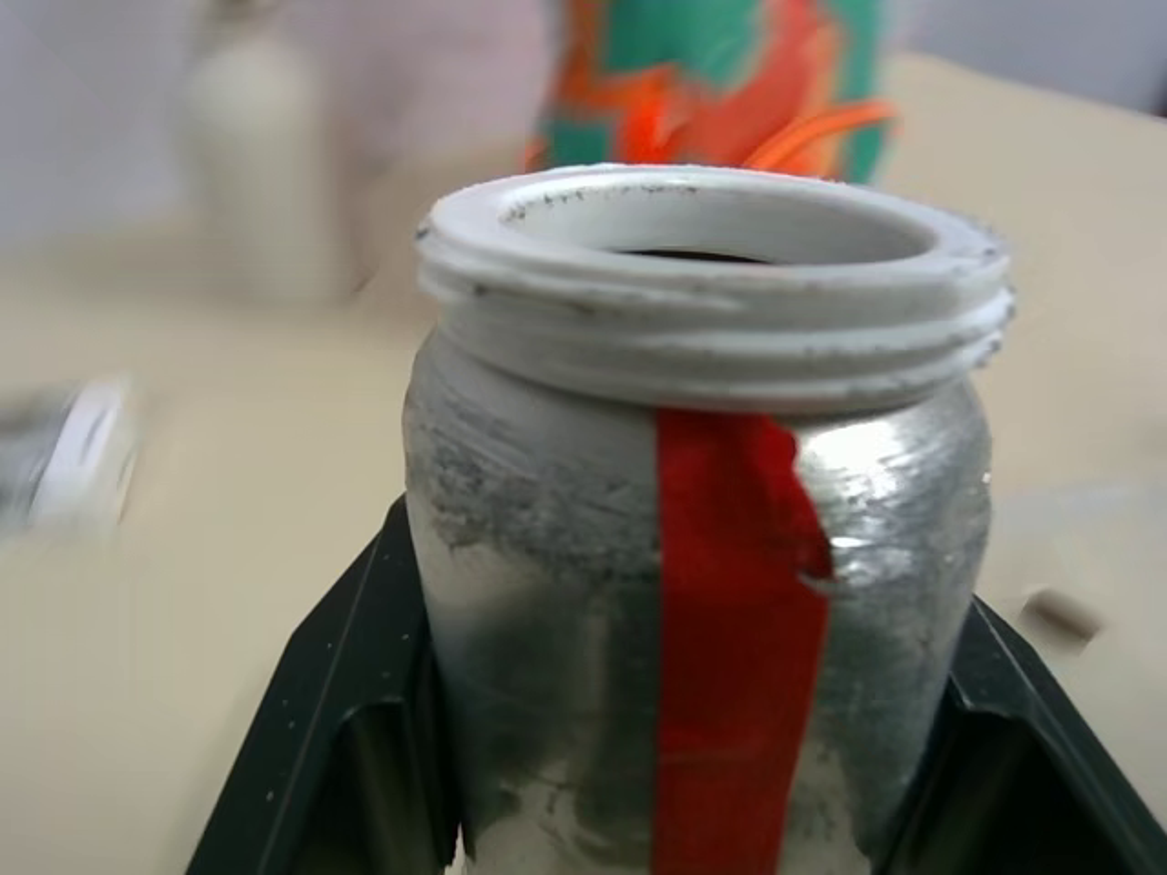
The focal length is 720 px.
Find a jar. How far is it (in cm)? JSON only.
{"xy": [540, 323], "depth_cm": 5.2}
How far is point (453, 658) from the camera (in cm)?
6.0
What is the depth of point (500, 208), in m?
0.062
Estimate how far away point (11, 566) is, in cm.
24.5
